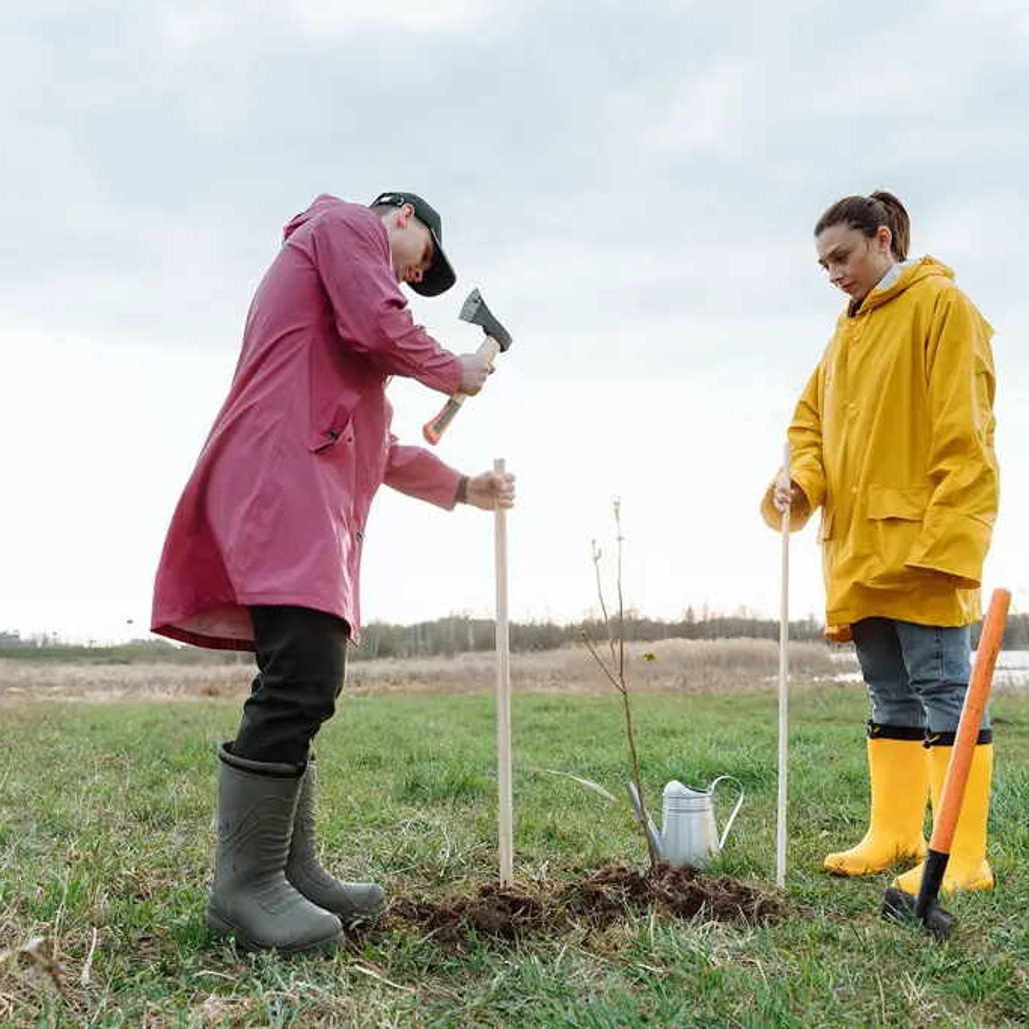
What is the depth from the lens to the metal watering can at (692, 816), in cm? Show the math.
Edge pixels: (626, 790), (744, 790)
Physical size across the line of sight ≈ 37.3 cm
Size in pixels = 744 - 626 = 118 px
Focal length ≈ 1080 px
Distance = focal length · physical size / size in pixels = 1080 · 37.3 / 118 = 341.4 cm
